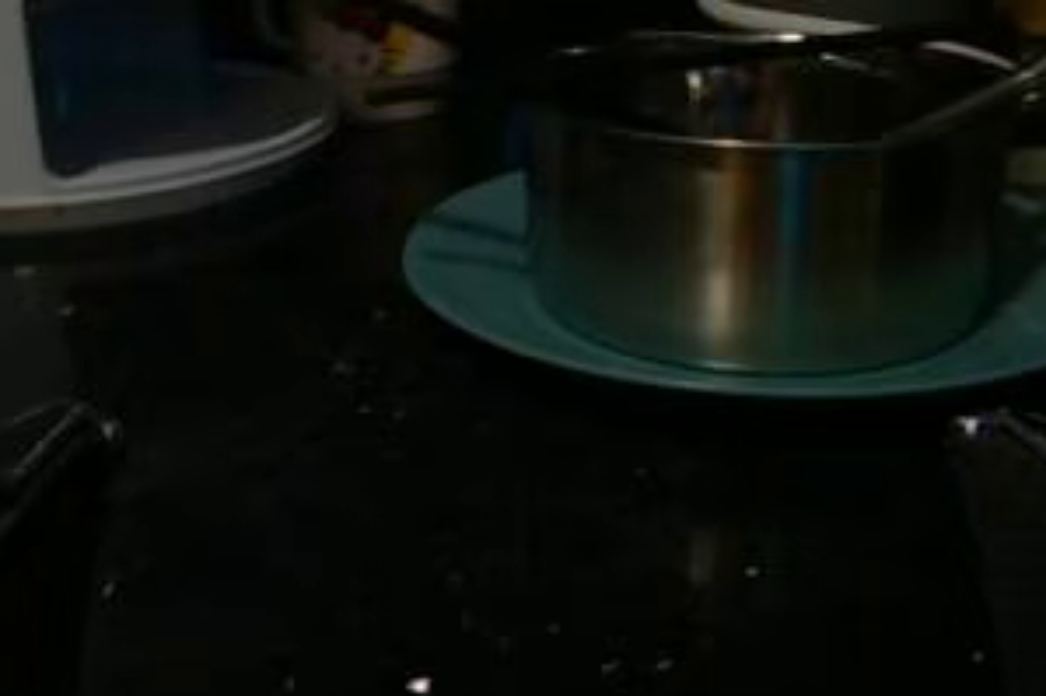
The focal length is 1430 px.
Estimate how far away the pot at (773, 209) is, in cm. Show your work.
Real span ~ 13.2 cm
Opposite edges: (533, 209), (998, 209)
Apparent span = 998 - 533 = 465 px
Depth = focal length * real span / apparent span = 1430 * 13.2 / 465 = 40.6 cm
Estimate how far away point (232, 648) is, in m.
0.281
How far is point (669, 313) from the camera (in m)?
0.393
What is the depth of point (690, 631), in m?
0.282
